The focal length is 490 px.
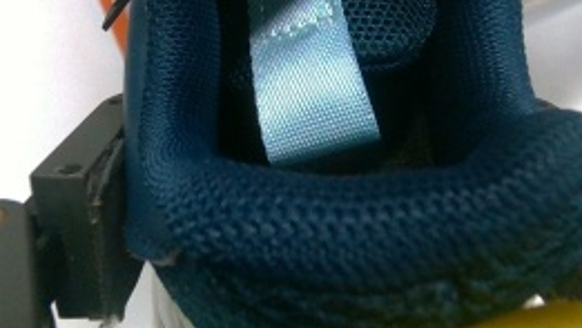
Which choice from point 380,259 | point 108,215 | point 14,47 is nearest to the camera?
point 380,259

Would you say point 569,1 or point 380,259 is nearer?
point 380,259

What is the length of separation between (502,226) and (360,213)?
0.018m

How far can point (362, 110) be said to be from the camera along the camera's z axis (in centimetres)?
7.5

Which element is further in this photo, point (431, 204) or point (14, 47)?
point (14, 47)

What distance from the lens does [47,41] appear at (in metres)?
0.207

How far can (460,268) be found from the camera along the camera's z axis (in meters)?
0.059

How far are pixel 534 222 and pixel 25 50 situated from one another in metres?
0.211

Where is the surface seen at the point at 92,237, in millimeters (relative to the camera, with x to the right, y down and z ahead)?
(-31, 11, 77)

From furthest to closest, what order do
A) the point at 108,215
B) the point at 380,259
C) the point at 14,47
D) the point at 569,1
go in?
1. the point at 569,1
2. the point at 14,47
3. the point at 108,215
4. the point at 380,259

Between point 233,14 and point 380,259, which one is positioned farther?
point 233,14

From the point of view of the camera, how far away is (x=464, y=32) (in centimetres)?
7.6

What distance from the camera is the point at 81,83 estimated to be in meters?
0.200

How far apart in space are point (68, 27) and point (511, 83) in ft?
0.643

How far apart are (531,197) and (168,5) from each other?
0.056 metres

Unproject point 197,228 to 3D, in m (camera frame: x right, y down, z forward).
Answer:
(-0.012, 0.008, 0.062)

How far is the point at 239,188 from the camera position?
6.3 centimetres

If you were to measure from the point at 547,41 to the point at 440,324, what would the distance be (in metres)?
0.205

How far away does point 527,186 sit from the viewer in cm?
6.1

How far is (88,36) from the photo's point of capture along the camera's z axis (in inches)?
8.21

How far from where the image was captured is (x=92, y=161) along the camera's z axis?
79 millimetres

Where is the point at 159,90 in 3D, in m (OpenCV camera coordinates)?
(-0.019, -0.011, 0.071)
